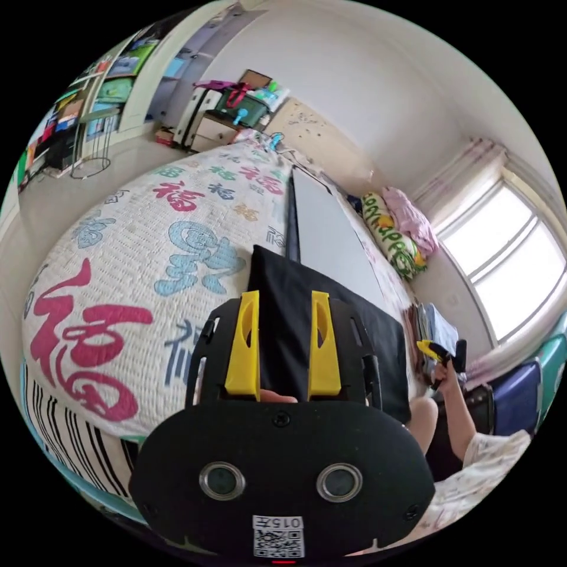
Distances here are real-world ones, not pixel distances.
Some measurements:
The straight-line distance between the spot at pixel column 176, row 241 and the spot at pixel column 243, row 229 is 19.4 cm.
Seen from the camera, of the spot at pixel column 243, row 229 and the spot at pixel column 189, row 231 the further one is the spot at pixel column 243, row 229.
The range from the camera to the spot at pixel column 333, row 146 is 180.7 cm.
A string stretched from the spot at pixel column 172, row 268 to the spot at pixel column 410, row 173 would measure 348.2 cm.
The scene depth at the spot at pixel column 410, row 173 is 192.7 cm.
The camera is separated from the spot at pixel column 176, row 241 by 30.4 cm.
